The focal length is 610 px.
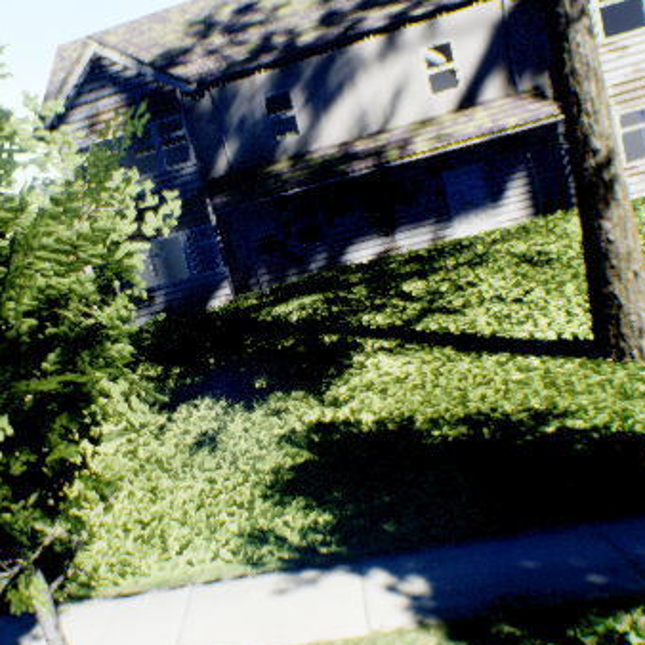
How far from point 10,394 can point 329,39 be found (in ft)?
61.6

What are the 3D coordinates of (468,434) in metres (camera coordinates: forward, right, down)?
(8.54, 1.82, 1.47)

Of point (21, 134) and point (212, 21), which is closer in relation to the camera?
point (21, 134)

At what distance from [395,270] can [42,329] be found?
14050 millimetres

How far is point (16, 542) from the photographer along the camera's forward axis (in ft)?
12.9

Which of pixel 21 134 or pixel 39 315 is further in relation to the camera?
pixel 39 315

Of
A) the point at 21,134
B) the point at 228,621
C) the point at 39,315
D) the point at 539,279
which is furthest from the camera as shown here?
the point at 539,279

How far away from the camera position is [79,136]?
11.3ft

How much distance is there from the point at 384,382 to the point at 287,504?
3586 mm

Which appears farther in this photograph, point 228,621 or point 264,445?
point 264,445

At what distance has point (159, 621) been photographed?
590 centimetres

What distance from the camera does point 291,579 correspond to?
6.26 metres

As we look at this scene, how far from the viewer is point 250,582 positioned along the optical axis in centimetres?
631

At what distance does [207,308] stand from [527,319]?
10.8 metres

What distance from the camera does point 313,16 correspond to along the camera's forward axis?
67.5 feet

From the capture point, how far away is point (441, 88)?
1160 inches

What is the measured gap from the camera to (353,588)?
5943mm

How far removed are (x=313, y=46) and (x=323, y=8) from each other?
253 centimetres

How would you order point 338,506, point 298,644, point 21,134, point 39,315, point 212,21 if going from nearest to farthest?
point 21,134 < point 39,315 < point 298,644 < point 338,506 < point 212,21

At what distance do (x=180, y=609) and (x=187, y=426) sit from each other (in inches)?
184

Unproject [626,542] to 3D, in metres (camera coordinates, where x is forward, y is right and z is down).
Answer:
(6.00, 2.59, 1.94)

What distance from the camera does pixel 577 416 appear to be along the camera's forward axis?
333 inches

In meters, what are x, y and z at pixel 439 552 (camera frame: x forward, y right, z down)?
(6.31, 1.08, 2.25)
